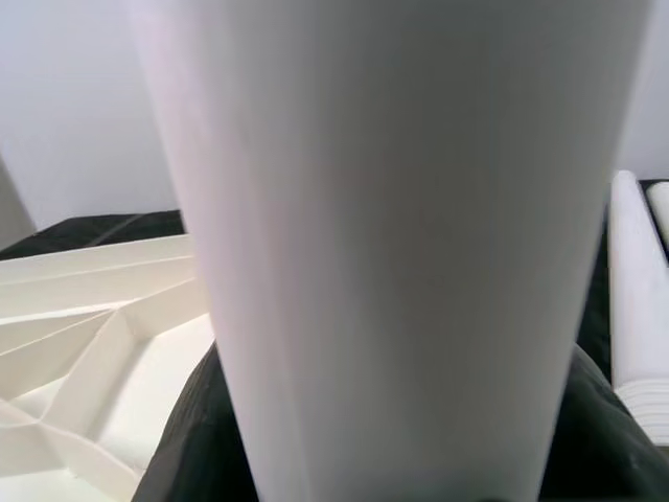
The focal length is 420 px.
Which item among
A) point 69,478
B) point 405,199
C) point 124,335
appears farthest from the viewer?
point 124,335

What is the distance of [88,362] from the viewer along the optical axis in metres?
0.247

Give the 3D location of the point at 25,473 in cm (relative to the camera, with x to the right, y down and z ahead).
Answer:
(-14.6, 10.8, 19.8)

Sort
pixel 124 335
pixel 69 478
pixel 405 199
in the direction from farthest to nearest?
1. pixel 124 335
2. pixel 69 478
3. pixel 405 199

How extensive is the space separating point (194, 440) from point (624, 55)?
0.071 m

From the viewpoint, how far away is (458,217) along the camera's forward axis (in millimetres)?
45

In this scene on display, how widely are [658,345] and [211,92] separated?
0.884 ft

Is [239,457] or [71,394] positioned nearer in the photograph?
[239,457]

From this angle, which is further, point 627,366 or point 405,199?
point 627,366

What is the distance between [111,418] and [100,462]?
0.029 m

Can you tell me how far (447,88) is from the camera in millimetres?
40

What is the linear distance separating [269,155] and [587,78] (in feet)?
0.108

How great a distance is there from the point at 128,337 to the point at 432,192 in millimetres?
286

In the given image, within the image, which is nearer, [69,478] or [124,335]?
[69,478]

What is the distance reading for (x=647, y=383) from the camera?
8.09 inches

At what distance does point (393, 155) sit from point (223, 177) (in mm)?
19

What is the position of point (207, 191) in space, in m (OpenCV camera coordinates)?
(-0.015, -0.006, 0.048)

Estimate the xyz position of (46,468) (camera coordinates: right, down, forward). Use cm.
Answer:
(-13.8, 10.6, 19.9)

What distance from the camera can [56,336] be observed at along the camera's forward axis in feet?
0.911

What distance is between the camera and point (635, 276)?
29.7cm

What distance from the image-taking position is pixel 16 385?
0.246m

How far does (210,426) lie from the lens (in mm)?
62

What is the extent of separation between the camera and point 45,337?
281 millimetres
